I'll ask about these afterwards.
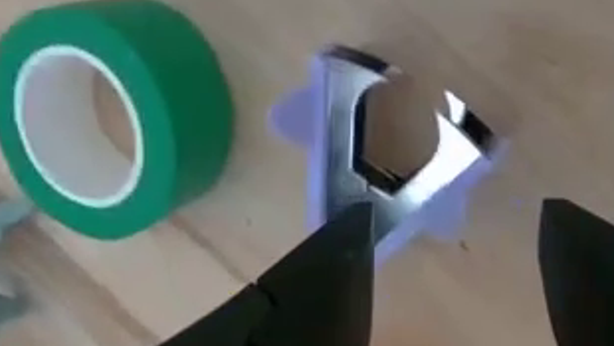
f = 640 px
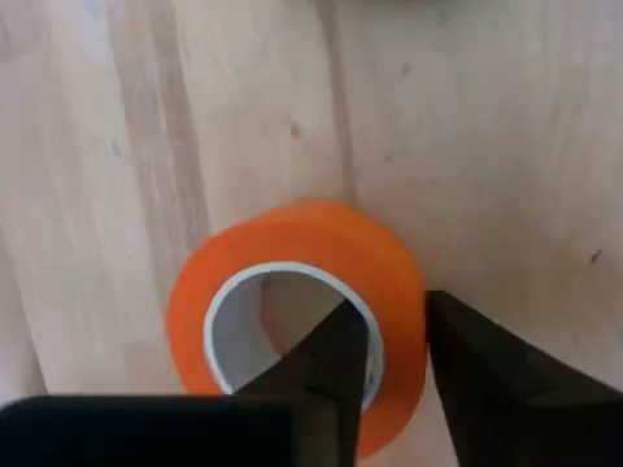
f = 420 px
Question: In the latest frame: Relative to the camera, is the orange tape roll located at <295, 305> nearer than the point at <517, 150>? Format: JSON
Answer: {"answer": false}

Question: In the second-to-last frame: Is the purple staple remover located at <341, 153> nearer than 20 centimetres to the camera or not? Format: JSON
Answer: {"answer": true}

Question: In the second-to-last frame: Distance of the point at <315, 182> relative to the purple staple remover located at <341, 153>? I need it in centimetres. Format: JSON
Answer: {"answer_cm": 1.1}

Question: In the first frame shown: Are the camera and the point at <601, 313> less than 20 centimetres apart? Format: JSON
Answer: {"answer": true}

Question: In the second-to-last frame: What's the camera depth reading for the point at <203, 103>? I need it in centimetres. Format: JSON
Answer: {"answer_cm": 16.7}

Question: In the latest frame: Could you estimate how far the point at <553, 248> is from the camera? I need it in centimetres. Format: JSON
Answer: {"answer_cm": 9.7}

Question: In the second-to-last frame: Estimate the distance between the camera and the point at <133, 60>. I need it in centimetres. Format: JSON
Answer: {"answer_cm": 15.8}

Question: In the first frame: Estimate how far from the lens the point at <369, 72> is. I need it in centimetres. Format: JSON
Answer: {"answer_cm": 13.4}

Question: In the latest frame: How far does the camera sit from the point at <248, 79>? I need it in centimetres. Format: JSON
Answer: {"answer_cm": 12.1}

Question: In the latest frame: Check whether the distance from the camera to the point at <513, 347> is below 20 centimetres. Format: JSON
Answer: {"answer": true}

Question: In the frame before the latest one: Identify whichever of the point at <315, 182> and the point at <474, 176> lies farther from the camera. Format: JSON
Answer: {"answer": "point at <315, 182>"}

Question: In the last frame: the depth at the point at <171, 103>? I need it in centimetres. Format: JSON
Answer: {"answer_cm": 13.2}

